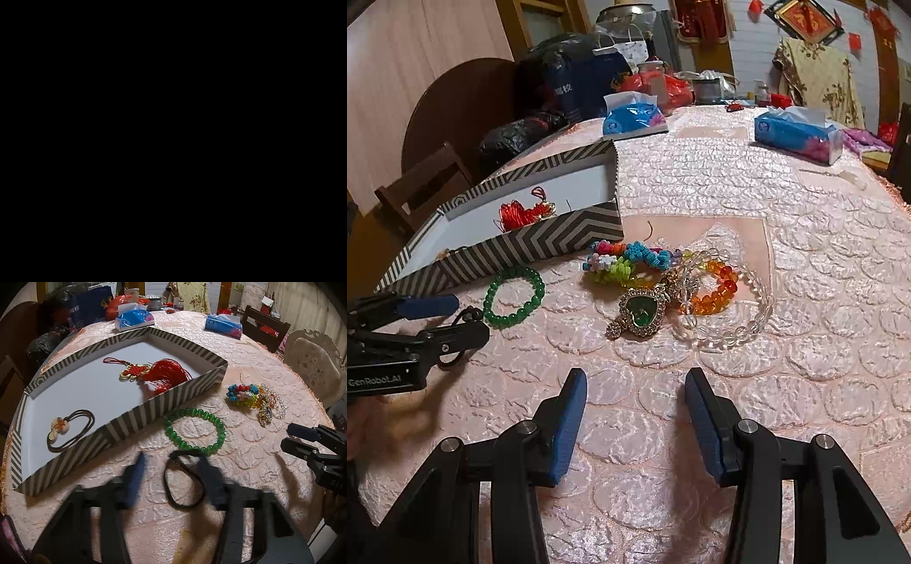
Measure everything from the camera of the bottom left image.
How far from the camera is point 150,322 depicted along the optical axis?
0.373 m

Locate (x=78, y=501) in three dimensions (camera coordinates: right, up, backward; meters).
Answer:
(-0.056, -0.046, -0.056)

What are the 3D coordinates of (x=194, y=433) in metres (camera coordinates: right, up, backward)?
(0.024, -0.009, -0.142)

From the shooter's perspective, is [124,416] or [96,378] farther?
[96,378]

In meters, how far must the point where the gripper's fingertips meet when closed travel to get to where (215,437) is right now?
0.053

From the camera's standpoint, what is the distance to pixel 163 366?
0.134 metres

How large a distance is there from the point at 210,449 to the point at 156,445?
5.5 cm

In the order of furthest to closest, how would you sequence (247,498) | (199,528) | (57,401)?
(57,401), (199,528), (247,498)

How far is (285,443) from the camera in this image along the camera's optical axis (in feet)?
0.378

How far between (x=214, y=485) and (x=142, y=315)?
20.53 inches

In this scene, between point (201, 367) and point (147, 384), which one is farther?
point (201, 367)

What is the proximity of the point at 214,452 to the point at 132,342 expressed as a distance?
0.958 ft

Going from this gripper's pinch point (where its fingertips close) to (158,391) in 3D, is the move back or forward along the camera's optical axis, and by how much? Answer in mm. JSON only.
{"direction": "forward", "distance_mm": 41}

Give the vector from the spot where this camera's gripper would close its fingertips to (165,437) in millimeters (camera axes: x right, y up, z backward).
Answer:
(-6, 21, -8)

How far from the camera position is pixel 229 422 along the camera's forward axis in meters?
0.151

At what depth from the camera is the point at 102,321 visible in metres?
0.517

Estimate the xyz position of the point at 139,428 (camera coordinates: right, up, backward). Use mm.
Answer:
(-34, -4, -139)

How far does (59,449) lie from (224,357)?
0.338 m

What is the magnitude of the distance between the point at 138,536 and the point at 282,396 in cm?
30.9

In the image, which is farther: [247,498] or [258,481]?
[258,481]

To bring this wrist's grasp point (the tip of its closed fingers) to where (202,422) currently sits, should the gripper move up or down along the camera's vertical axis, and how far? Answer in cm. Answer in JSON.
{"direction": "up", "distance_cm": 3.7}

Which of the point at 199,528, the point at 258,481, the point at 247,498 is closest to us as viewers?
the point at 247,498

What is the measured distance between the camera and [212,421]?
0.151 meters

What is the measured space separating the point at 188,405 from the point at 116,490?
127mm

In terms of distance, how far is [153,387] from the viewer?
0.180m

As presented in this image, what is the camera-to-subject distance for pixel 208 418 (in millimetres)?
153

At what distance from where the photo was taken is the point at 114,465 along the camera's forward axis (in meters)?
0.118
